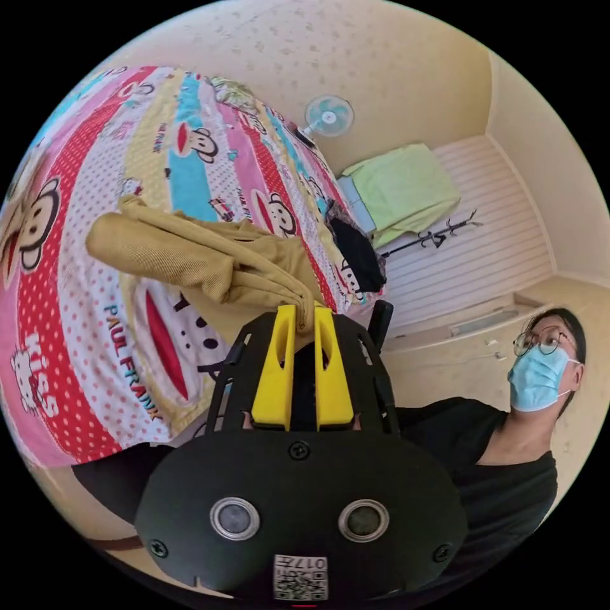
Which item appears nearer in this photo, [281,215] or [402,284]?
[281,215]

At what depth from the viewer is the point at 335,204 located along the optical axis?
2.858 feet

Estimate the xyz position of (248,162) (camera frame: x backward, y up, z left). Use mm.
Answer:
(-475, 510, 201)

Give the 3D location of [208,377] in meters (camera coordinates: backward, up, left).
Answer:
(-0.239, -0.101, 0.150)

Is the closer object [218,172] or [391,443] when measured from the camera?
[391,443]

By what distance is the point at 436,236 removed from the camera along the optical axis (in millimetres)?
1691

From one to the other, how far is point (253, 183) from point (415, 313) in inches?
97.76

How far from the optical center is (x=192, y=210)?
0.297 m

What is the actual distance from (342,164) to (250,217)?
207.0 centimetres

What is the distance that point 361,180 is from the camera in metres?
1.756

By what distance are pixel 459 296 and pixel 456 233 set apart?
0.804 metres

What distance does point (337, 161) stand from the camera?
1.654 metres

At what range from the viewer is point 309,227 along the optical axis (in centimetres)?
63.9

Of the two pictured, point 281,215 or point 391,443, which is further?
point 281,215

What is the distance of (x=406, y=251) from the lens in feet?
6.784

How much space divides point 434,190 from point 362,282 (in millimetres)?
1833

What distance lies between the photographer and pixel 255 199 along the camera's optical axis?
460 millimetres
